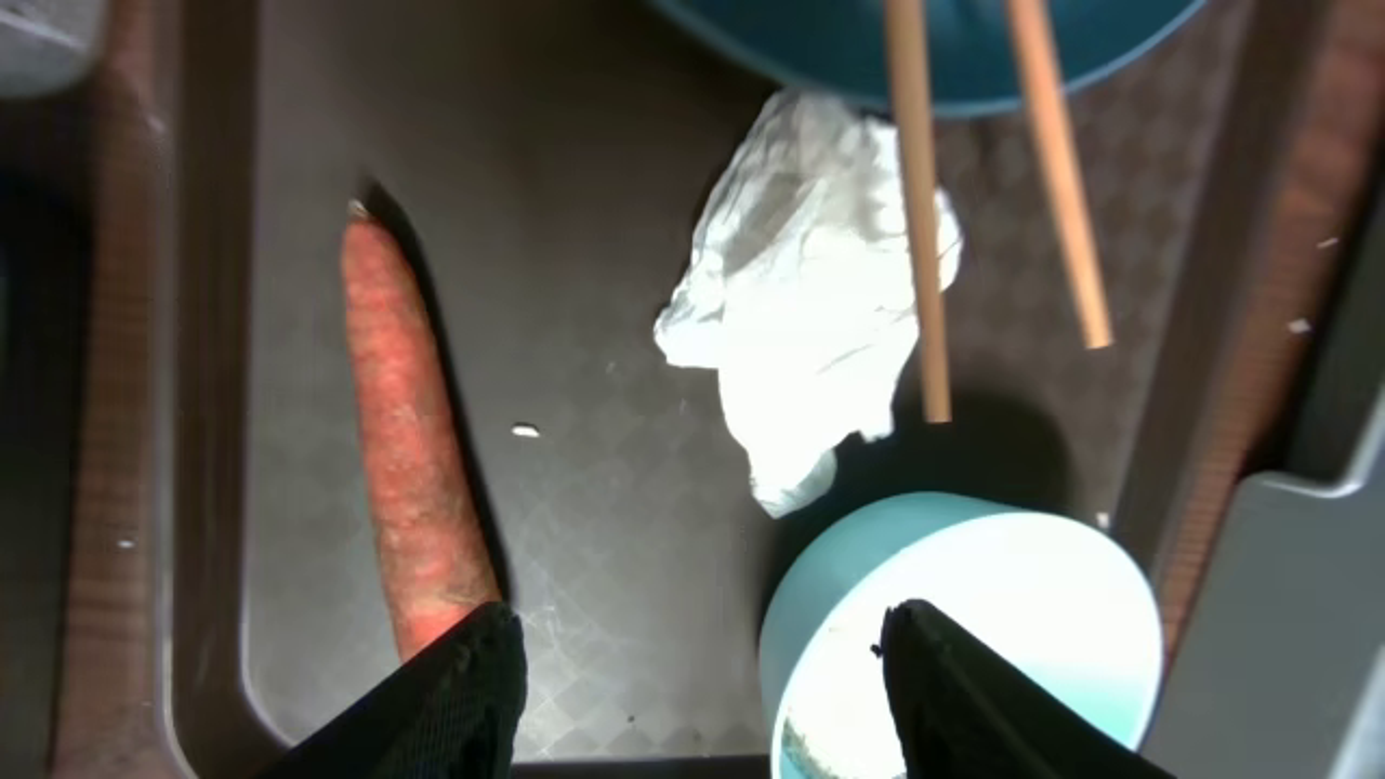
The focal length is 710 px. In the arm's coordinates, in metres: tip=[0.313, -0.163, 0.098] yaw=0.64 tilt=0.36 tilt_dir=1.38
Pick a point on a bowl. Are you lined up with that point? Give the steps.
Bowl: pixel (810, 42)
Where the gripper would land: (591, 433)
Gap right in the picture ≈ 0.049 m
Gap up in the picture ≈ 0.098 m
Picture right, in the arm's axes = (cos(yaw), sin(yaw)) = (cos(0.64), sin(0.64)) = (0.802, 0.597)
Picture up, in the arm's axes = (-sin(yaw), cos(yaw)) = (-0.597, 0.802)
Move = gap right × picture right + gap up × picture up = 0.049 × (0.802, 0.597) + 0.098 × (-0.597, 0.802) = (-0.019, 0.108) m
New position = tip + move = (0.313, -0.163) + (-0.019, 0.108) = (0.294, -0.055) m
Distance to move = √((-0.019)² + 0.108²) = 0.110 m
Lined up (within 0.02 m)? 0.110 ≥ 0.02, so no
